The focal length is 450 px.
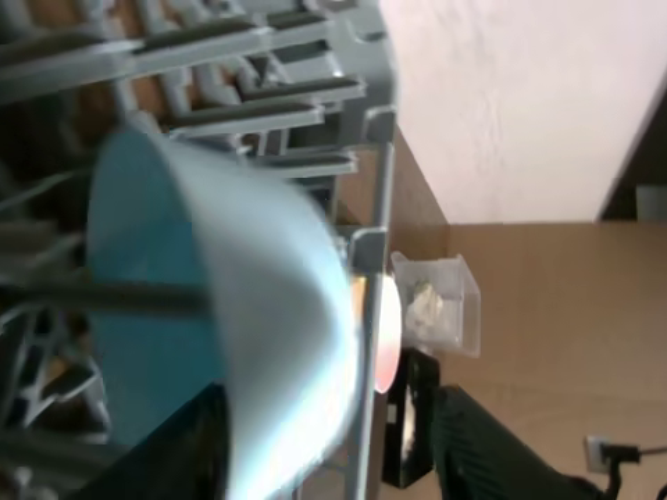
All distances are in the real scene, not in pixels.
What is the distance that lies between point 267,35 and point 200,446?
0.507ft

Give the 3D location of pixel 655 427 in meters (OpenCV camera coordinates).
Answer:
(0.694, 0.383, 0.971)

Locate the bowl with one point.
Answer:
[216,293]

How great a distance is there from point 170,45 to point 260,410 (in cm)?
15.7

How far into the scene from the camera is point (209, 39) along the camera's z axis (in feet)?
0.583

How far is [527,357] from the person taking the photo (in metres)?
1.082

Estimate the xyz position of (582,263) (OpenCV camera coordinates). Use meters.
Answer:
(0.599, 0.032, 1.086)

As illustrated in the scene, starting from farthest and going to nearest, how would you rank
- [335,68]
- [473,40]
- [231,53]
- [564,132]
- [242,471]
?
1. [564,132]
2. [473,40]
3. [335,68]
4. [231,53]
5. [242,471]

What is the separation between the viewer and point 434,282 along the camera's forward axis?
759mm

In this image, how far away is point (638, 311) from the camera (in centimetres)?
102.8

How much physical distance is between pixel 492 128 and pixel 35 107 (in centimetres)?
67.3

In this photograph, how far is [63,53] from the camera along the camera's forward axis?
141mm

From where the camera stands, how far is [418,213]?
2.868ft

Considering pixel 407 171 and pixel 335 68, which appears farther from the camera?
pixel 407 171

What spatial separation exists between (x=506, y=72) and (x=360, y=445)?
1.674 feet

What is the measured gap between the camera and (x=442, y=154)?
2.691 ft

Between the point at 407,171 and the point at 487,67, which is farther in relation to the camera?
the point at 407,171

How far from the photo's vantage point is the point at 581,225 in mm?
1107
